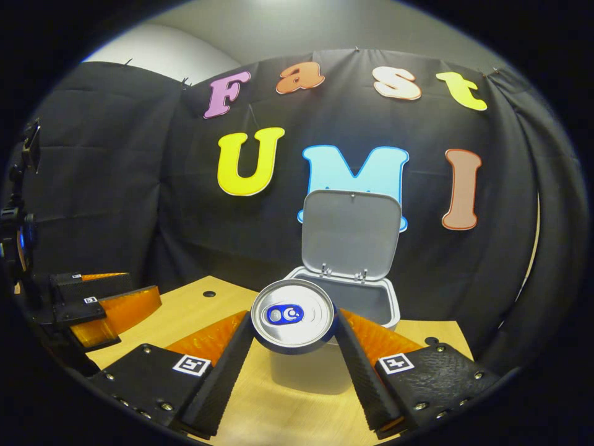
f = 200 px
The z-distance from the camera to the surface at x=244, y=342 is 104 millimeters.
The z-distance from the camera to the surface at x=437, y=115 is 454 millimeters.
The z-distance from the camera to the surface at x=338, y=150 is 589 millimeters.
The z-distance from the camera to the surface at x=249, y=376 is 304 millimeters.
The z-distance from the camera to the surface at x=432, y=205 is 513 millimeters.
